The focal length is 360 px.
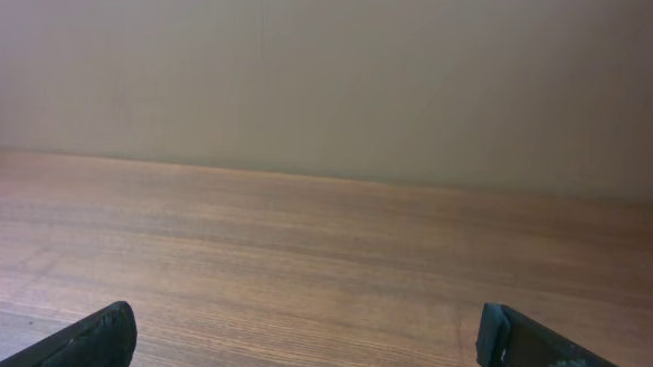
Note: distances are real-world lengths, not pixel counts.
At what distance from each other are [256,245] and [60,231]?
26.5 centimetres

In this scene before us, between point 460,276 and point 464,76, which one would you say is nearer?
point 460,276

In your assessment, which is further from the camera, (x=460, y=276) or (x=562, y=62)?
(x=562, y=62)

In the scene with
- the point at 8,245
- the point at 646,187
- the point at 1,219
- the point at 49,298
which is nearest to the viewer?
the point at 49,298

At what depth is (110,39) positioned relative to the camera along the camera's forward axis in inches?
24.21

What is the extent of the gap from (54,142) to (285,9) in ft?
1.823

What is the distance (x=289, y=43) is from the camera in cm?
57.6

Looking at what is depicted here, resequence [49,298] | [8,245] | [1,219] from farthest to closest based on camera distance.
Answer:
1. [1,219]
2. [8,245]
3. [49,298]

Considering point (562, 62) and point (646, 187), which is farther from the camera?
point (646, 187)

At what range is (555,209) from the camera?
1.844ft

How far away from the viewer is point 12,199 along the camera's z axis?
53.5cm

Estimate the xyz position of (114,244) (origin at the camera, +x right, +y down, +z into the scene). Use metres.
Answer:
(-0.264, 0.076, 0.440)

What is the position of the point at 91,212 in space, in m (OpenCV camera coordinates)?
(-0.342, 0.041, 0.510)

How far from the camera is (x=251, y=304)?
1.162 ft

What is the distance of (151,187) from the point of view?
0.590m

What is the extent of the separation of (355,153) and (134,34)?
429 mm

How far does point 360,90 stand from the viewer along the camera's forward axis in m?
0.591

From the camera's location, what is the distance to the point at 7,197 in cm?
54.1

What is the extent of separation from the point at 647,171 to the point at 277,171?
0.599 meters

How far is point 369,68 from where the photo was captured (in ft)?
1.889

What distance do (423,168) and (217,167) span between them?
0.373 metres

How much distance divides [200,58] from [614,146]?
675mm

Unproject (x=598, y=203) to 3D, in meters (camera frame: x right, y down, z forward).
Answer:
(0.432, 0.031, 0.586)
